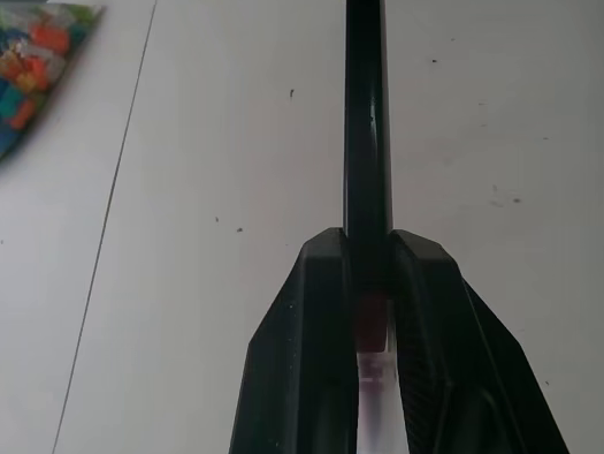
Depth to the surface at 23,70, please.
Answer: 37.2 centimeters
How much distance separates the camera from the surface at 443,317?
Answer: 6.6 centimeters
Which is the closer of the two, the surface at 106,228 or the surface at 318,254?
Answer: the surface at 318,254
